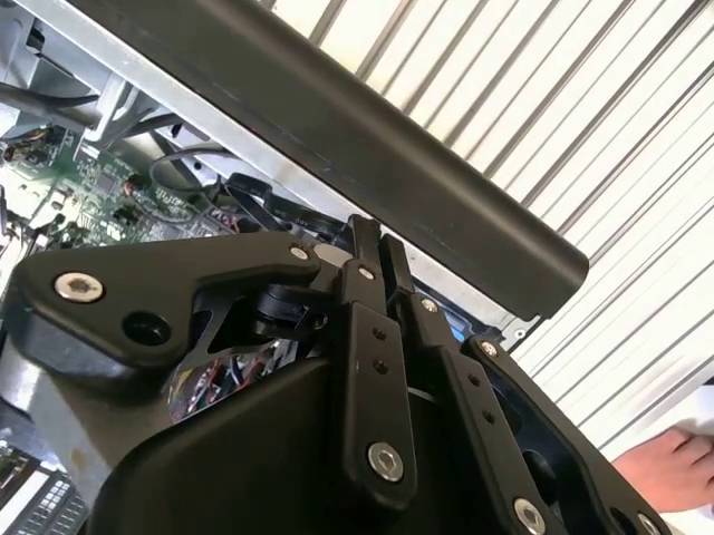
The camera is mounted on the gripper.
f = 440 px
Tell me the distance from the camera to point (193, 340).
A) 13.9 centimetres B) 9.5 centimetres
B

How far is point (52, 433) from where the picture was taken?
A) 14.3 centimetres B) 6.7 centimetres
B

Tell me the distance from the camera to point (270, 318).
A) 11.0 centimetres B) 1.1 centimetres C) 2.3 centimetres D) 5.1 centimetres
A

What's the front-to-back distance from point (276, 74) to point (605, 256), relative to the camera?
A) 27.0 centimetres B) 9.8 centimetres C) 13.7 centimetres D) 19.3 centimetres
D

How far away from the viewer does point (488, 162) sit?
A) 49.5 centimetres B) 32.4 centimetres C) 21.2 centimetres
B

depth from camera for point (499, 470)
A) 7.4 centimetres B) 10.7 centimetres
A

